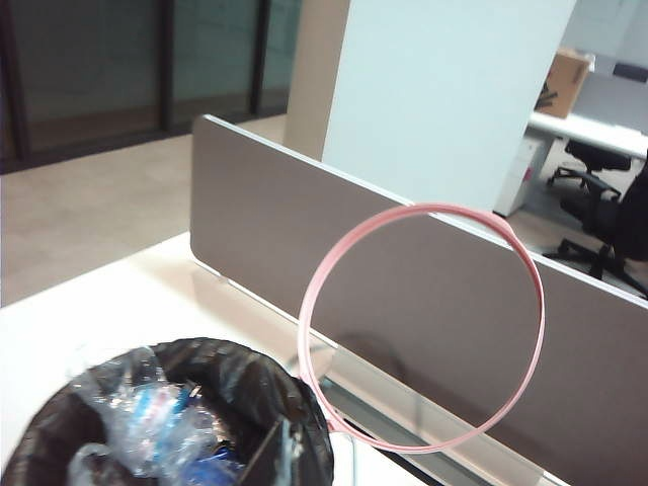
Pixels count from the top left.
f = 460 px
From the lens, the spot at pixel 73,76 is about 2.869 m away.
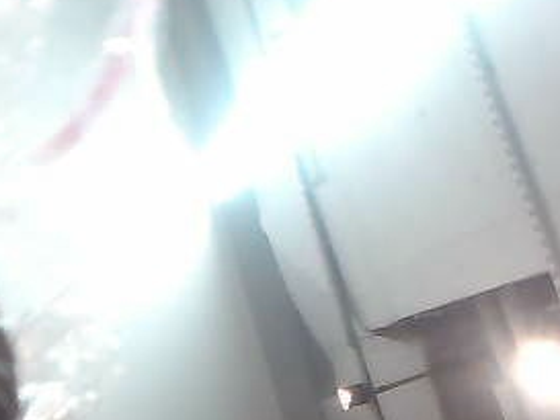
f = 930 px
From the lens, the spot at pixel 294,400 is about 5.304 m away.
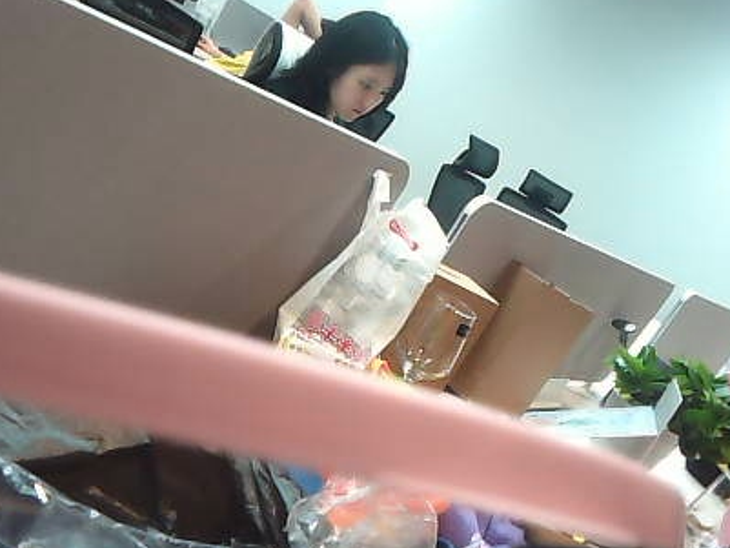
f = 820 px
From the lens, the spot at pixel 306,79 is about 1.950 m away.
